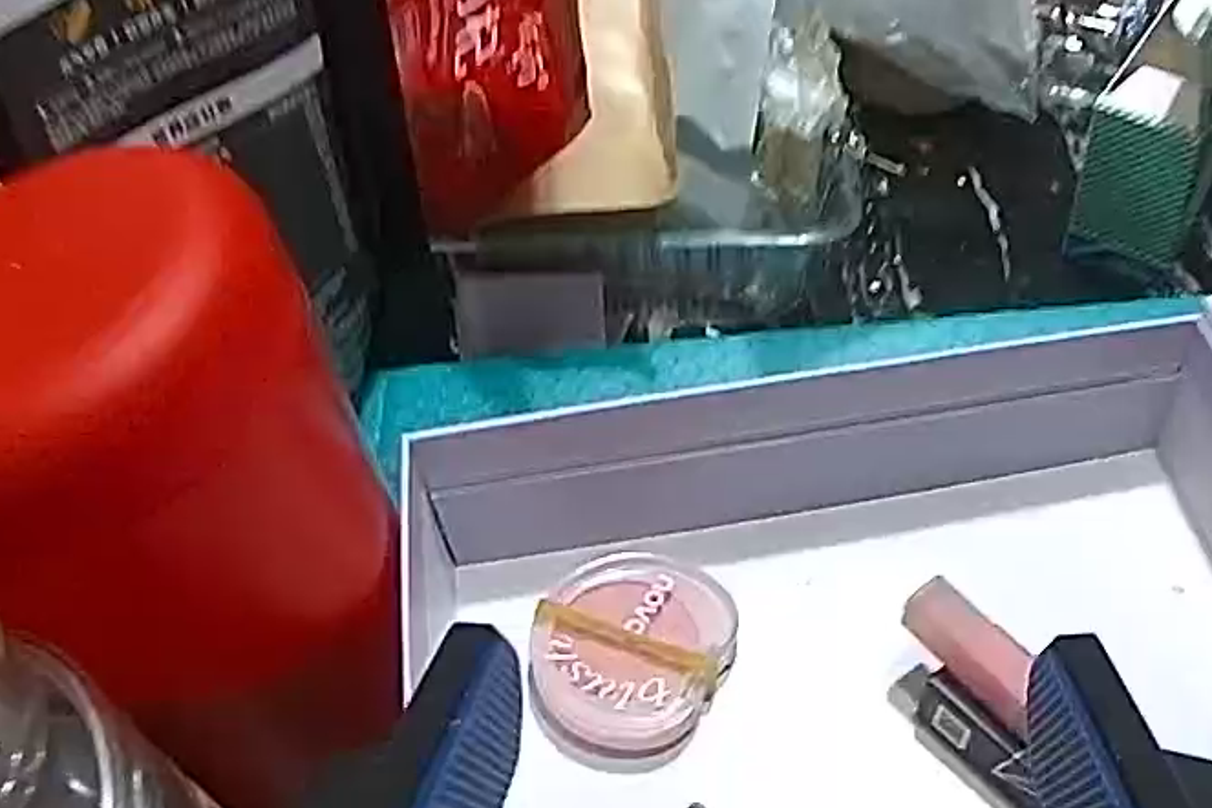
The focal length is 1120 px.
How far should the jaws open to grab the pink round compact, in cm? 5
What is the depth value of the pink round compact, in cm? 28
